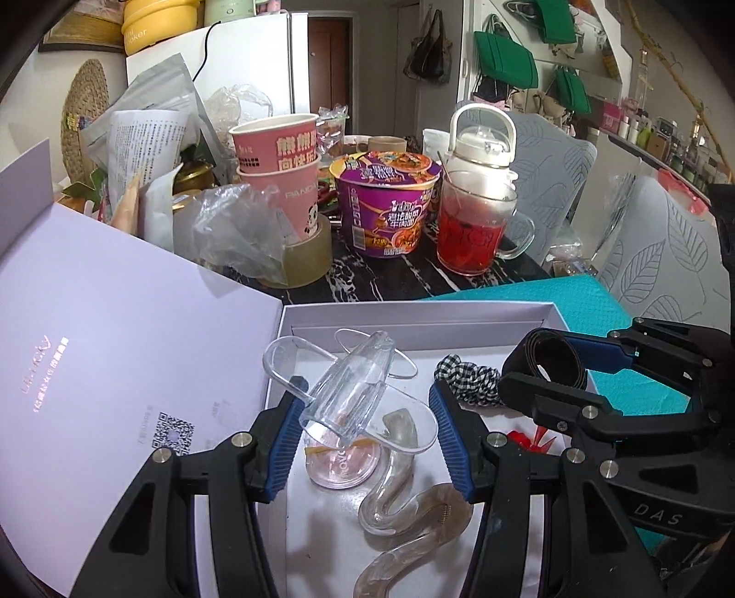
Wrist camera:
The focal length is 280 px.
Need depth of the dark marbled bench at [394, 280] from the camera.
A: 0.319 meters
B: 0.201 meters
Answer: A
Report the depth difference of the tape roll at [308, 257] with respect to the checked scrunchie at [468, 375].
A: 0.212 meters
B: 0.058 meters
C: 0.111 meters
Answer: C
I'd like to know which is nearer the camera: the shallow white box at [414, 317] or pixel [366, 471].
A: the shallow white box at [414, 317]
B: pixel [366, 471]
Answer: B
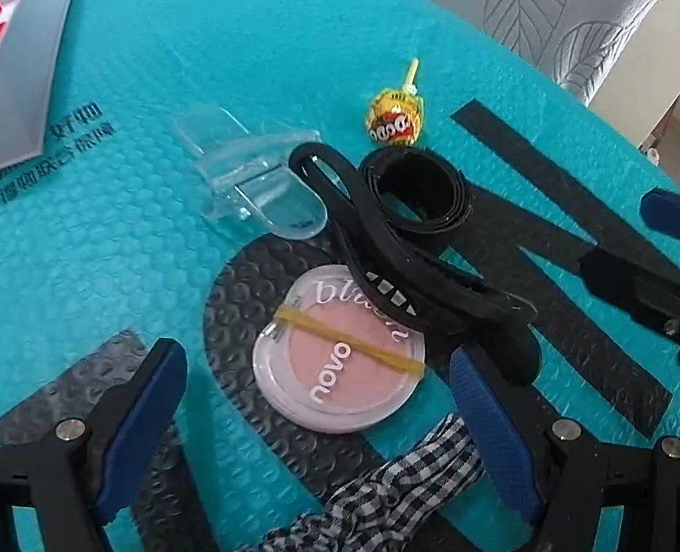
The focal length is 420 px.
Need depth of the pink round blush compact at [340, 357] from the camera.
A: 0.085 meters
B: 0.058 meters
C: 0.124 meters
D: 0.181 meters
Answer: C
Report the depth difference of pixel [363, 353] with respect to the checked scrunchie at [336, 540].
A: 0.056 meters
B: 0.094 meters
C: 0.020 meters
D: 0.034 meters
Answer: D
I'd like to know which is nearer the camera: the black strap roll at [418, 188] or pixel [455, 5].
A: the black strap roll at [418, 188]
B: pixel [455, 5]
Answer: A
